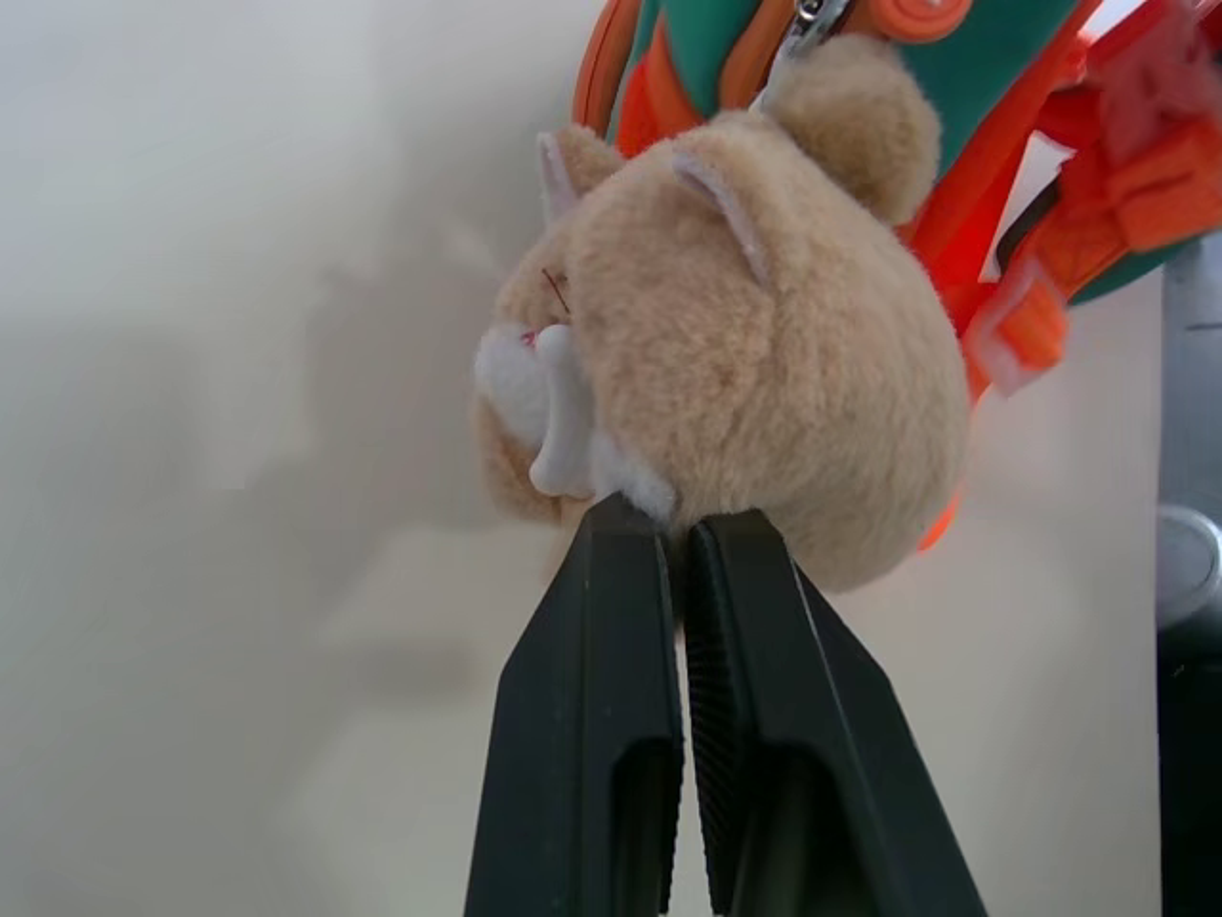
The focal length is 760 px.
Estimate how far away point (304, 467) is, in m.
0.217
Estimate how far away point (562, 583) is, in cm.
7.6
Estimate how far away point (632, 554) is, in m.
0.076
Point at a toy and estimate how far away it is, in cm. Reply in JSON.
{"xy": [764, 363], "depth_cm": 8.6}
